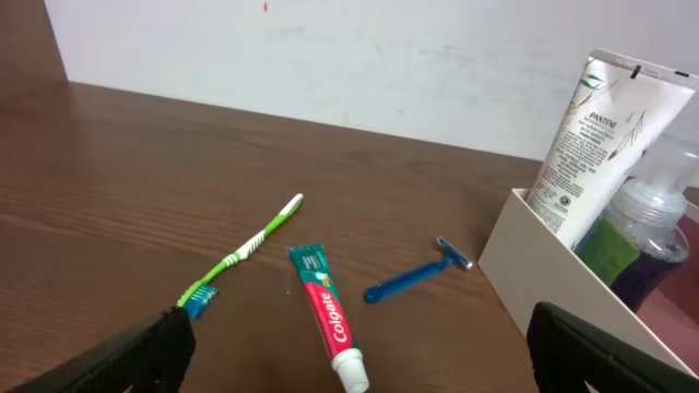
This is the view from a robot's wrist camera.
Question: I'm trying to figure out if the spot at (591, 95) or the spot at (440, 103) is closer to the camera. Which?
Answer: The spot at (591, 95).

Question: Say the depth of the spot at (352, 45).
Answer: 535 millimeters.

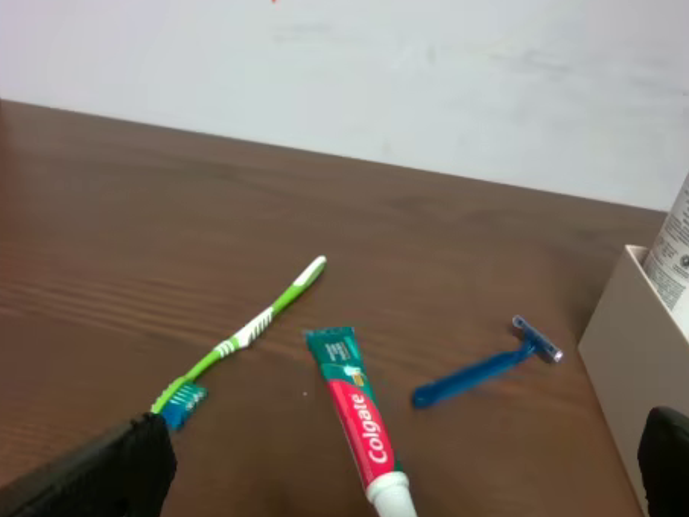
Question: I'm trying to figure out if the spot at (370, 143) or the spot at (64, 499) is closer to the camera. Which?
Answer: The spot at (64, 499).

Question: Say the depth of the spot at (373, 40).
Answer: 533 millimeters.

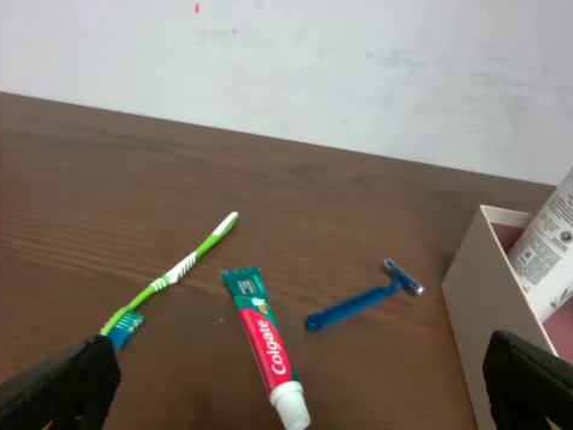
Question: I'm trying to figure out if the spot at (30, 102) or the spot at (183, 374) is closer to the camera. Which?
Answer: The spot at (183, 374).

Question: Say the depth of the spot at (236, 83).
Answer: 571 millimeters.

